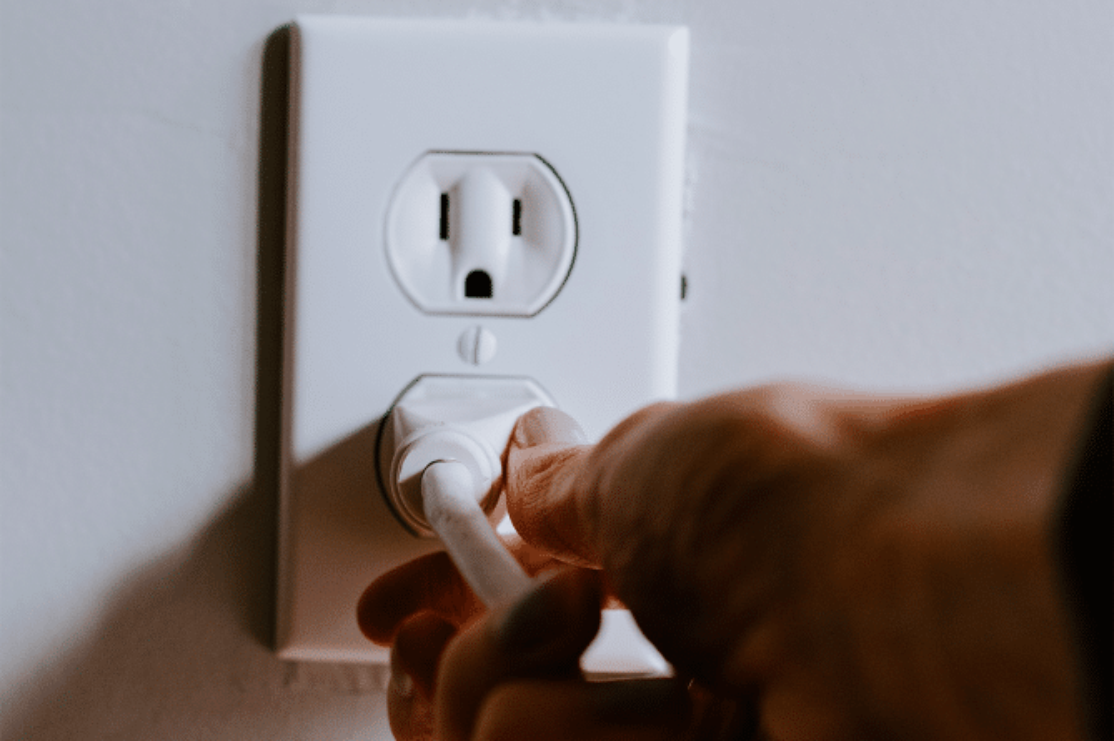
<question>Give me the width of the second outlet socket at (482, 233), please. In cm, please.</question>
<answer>3.4 cm</answer>
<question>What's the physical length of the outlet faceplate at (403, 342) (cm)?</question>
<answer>12.5 cm</answer>
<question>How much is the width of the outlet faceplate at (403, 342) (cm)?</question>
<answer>7.7 cm</answer>
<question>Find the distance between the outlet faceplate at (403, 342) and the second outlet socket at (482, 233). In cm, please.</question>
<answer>2.4 cm</answer>
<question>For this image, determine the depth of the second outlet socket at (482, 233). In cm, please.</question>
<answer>18.9 cm</answer>
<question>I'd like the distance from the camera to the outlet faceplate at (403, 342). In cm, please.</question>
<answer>19.1 cm</answer>
